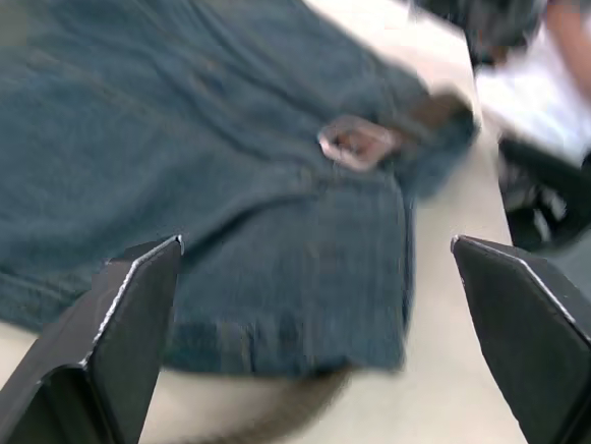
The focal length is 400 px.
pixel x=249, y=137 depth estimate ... 26.8 centimeters
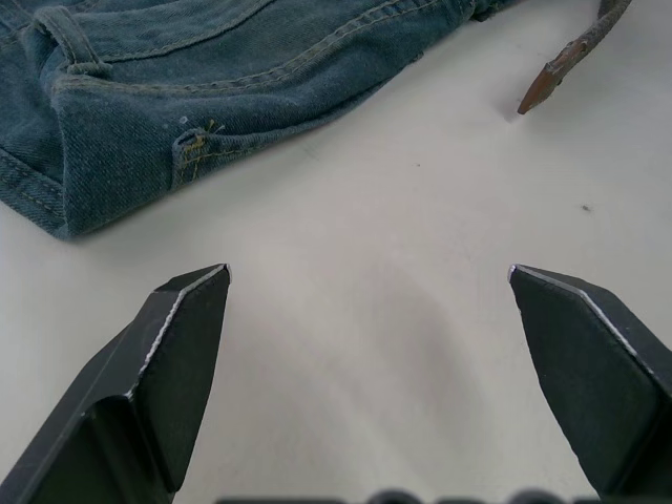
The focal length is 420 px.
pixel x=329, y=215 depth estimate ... 15.9 centimeters
